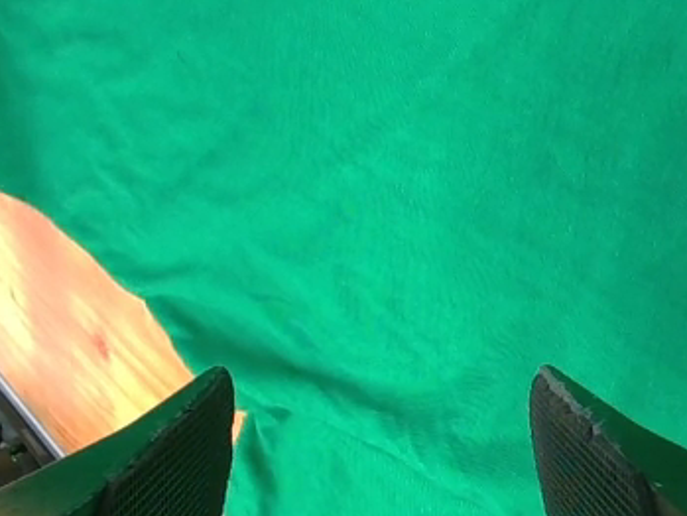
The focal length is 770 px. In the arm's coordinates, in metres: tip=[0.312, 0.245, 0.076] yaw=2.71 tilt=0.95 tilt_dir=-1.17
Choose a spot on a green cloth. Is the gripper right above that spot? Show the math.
Green cloth: pixel (426, 109)
Where the gripper would land: (556, 320)
Gap right in the image ~ -0.044 m
Gap up in the image ~ 0.049 m
Image right, in the arm's axes = (cos(yaw), sin(yaw)) = (cos(2.71), sin(2.71)) = (-0.908, 0.418)
Image up, in the arm's axes = (-sin(yaw), cos(yaw)) = (-0.418, -0.908)
Move = gap right * image right + gap up * image up = -0.044 * (-0.908, 0.418) + 0.049 * (-0.418, -0.908) = (0.019, -0.063) m
New position = tip + move = (0.312, 0.245) + (0.019, -0.063) = (0.331, 0.182) m
Distance to move = sqrt(0.019**2 + (-0.063)**2) = 0.066 m
Lined up (within 0.02 m)? 0.066 >= 0.02, so no
